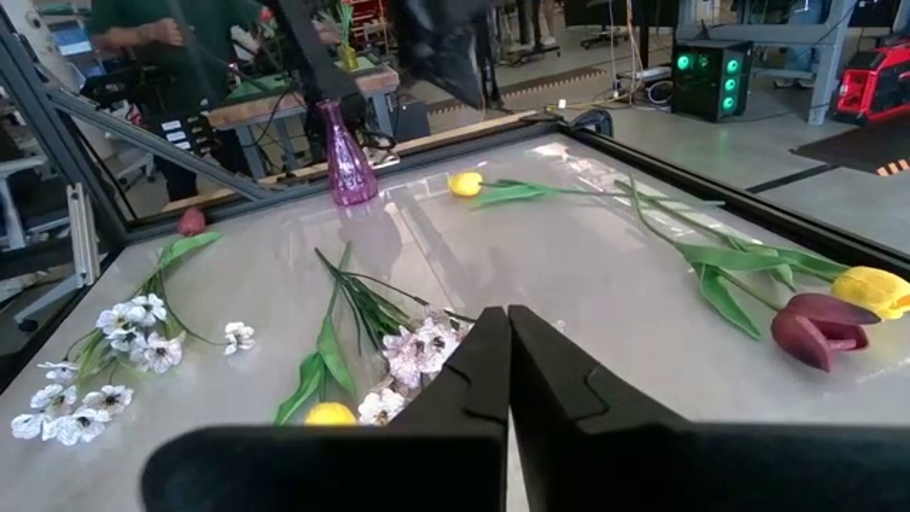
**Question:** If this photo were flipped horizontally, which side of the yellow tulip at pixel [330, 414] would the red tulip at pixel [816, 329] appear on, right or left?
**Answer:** left

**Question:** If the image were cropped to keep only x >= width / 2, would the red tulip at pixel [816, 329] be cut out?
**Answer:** no

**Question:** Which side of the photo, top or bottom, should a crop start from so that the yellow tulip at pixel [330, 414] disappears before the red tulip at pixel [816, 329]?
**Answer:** bottom

